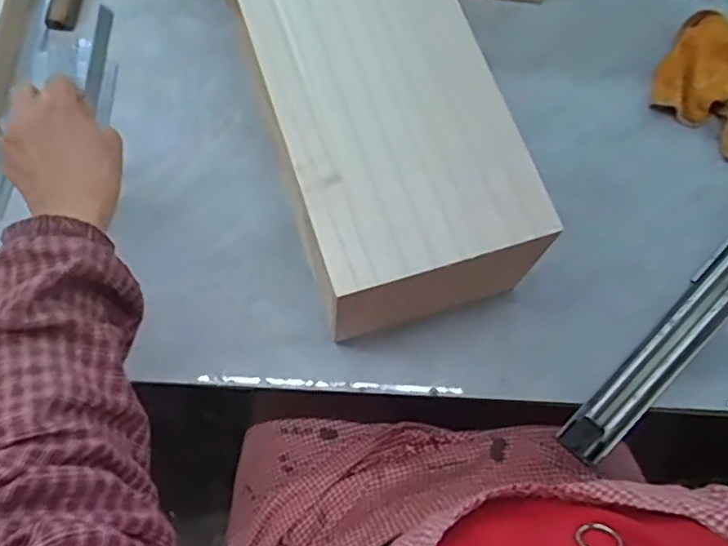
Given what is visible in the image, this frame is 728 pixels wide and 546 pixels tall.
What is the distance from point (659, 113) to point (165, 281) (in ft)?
1.531

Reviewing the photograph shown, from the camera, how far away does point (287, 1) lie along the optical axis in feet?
1.570

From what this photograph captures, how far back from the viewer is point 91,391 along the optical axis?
0.334m

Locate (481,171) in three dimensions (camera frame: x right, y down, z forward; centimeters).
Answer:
(7.8, -6.8, 43.7)

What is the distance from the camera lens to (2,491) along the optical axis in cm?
26.9

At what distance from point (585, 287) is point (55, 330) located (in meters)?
0.409

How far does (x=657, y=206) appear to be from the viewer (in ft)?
1.870

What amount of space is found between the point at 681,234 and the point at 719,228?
0.032 meters

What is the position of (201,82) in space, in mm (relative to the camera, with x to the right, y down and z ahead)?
(-146, -172, 584)

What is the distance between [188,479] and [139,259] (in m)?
0.636

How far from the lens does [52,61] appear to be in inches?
22.97

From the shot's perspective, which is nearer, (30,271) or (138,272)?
(30,271)

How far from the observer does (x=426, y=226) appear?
42.7 cm

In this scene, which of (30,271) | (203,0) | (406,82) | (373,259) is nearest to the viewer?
(30,271)

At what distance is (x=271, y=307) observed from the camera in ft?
1.756

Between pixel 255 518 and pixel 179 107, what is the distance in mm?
360

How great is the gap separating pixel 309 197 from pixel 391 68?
116 mm

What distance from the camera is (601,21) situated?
0.649 m

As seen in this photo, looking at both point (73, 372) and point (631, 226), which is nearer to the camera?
point (73, 372)

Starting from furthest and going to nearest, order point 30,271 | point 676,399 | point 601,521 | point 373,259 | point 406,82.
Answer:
1. point 676,399
2. point 406,82
3. point 373,259
4. point 30,271
5. point 601,521

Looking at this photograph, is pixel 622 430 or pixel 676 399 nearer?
pixel 622 430

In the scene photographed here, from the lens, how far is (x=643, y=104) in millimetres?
608

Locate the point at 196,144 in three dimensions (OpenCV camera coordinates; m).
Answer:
(-0.146, -0.112, 0.567)
